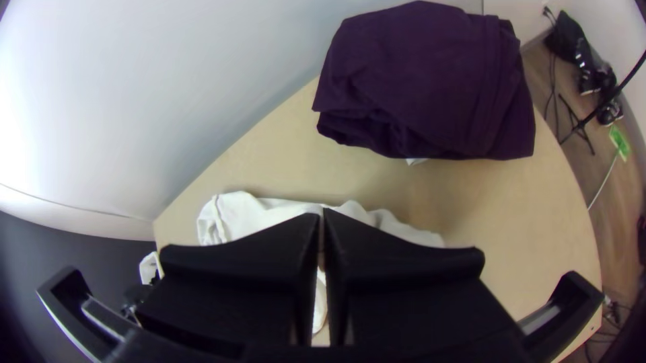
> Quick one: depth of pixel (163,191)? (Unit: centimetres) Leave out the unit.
84.1
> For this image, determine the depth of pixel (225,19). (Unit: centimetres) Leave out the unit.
38.6
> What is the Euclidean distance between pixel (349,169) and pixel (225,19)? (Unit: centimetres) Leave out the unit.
39.1
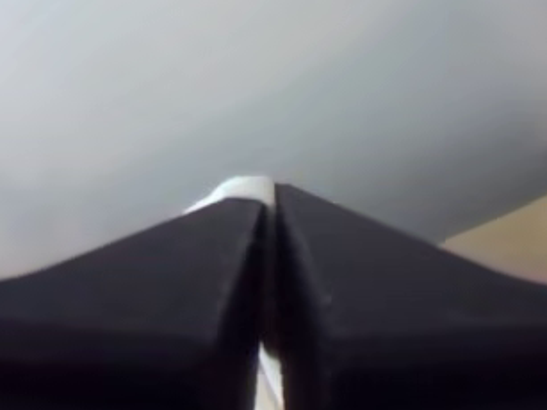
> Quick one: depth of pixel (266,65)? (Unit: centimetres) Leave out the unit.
63.2
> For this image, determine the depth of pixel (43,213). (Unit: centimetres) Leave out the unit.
88.9
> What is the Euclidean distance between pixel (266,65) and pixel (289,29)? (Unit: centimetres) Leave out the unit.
5.4
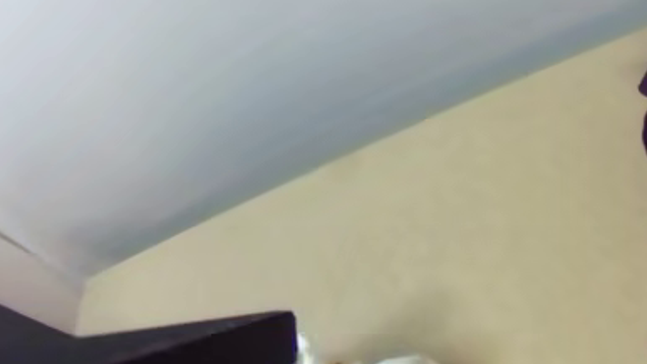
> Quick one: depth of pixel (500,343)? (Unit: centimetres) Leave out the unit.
38.5
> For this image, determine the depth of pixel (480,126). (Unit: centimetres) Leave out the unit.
49.6
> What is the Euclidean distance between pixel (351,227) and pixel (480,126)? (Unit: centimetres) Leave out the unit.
15.4
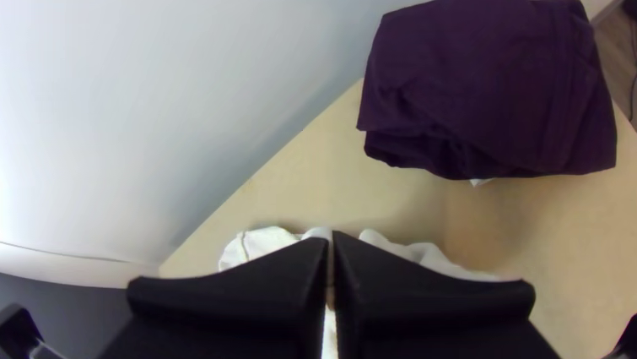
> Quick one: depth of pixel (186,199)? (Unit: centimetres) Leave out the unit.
83.4
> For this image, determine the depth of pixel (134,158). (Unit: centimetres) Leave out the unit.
60.4
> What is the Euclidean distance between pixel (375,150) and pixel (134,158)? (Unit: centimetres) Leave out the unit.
57.6
